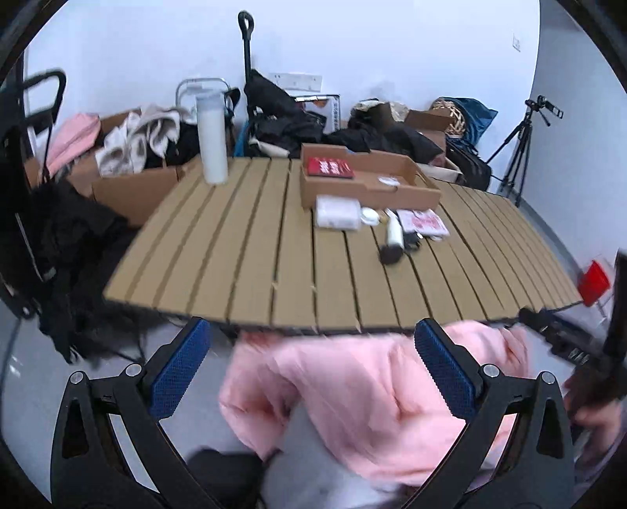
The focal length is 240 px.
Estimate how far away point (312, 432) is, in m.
0.191
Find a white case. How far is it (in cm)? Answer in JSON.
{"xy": [337, 212], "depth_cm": 41.7}
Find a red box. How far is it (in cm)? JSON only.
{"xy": [329, 167], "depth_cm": 55.2}
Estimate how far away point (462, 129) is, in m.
0.897
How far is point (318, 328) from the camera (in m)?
0.292
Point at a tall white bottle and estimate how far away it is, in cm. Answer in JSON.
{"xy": [212, 137], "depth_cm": 44.8}
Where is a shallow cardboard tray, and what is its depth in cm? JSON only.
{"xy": [408, 188], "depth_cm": 44.4}
